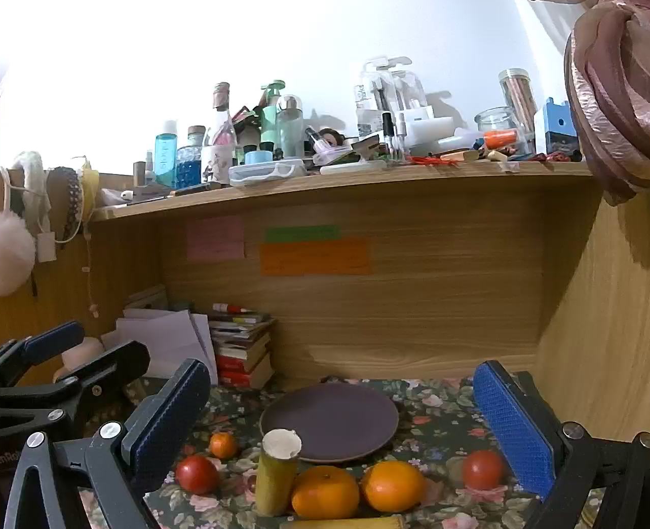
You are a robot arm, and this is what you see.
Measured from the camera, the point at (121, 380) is 11.3 centimetres away.
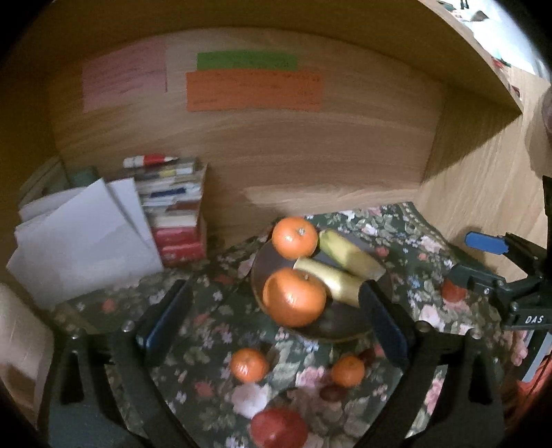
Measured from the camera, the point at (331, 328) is 21.6 centimetres away.
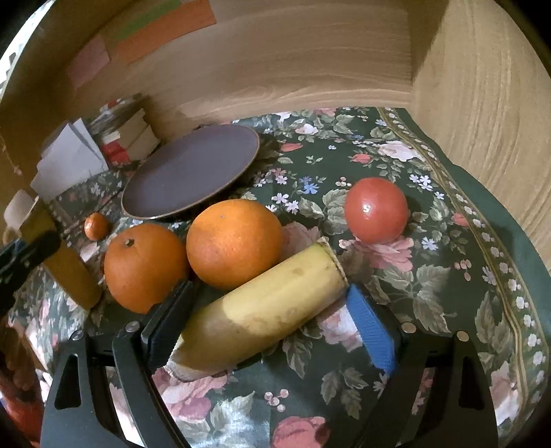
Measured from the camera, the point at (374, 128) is 26.8 centimetres away.
